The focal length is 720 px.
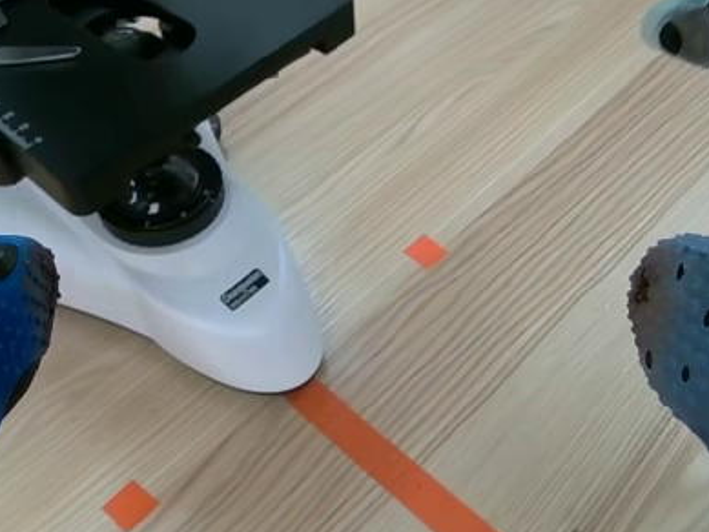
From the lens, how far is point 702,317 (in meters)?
0.099

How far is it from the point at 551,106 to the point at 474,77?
5.9cm

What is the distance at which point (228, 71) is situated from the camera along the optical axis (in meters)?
0.251

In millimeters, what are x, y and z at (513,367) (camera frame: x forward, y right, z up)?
(379, 81, -52)

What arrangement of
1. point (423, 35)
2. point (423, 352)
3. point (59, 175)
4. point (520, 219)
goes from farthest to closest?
point (423, 35) → point (520, 219) → point (423, 352) → point (59, 175)

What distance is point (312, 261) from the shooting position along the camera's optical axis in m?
0.422

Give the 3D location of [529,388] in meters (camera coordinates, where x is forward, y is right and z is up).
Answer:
(0.371, 0.088, -0.062)

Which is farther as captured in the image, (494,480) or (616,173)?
(616,173)

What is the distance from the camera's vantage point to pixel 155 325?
1.131ft

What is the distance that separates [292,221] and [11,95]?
0.712 ft

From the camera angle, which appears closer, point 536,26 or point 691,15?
point 691,15

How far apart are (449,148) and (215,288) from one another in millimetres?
212

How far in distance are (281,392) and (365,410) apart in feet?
0.143

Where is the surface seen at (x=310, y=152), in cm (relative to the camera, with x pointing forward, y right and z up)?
(48.1, -3.0, 7.6)

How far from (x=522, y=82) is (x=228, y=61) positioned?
1.048 feet

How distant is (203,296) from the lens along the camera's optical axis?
13.15 inches

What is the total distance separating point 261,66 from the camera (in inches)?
10.14

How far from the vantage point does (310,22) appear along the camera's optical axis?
0.880 feet

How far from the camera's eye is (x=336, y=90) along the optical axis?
1.709 ft

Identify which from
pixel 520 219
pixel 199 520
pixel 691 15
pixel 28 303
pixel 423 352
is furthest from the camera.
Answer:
pixel 520 219

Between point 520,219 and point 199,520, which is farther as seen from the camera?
point 520,219

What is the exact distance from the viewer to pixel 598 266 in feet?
1.379

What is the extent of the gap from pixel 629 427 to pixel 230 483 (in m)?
0.195
